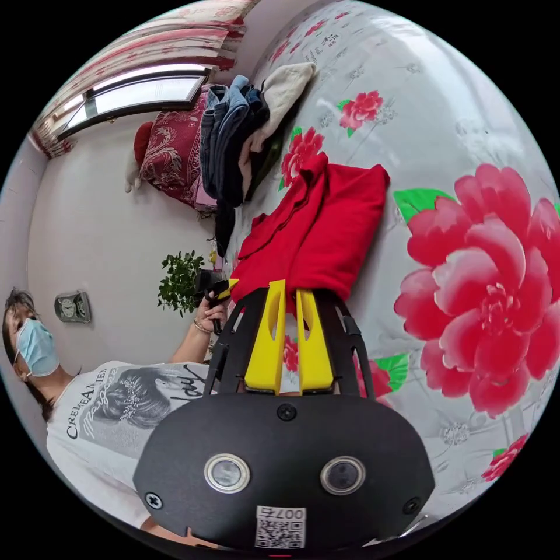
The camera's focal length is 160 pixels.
### Give me the range from the camera to pixel (391, 175).
A: 0.07 m
B: 0.44 m
C: 0.13 m
D: 0.24 m
C

### Give me the range from the camera to pixel (381, 172).
A: 0.08 m
B: 0.13 m
C: 0.05 m
B

### Give me the range from the camera to pixel (240, 164).
A: 0.25 m
B: 0.39 m
B

### Give me the range from the camera to pixel (280, 185).
A: 1.52 m
B: 0.73 m
C: 0.35 m
D: 3.17 m
C

### Give me the range from the camera to pixel (144, 259).
A: 1.07 m
B: 3.36 m
C: 1.90 m
A

### Give me the range from the camera to pixel (203, 228).
A: 1.32 m
B: 0.65 m
A

### please estimate depth for pixel (378, 361)
A: 0.03 m
B: 0.15 m
C: 0.07 m
B

### I'm wondering how far pixel (144, 259) is from pixel (391, 175).
A: 2.80 m
B: 5.03 m
C: 1.56 m
D: 0.87 m
C

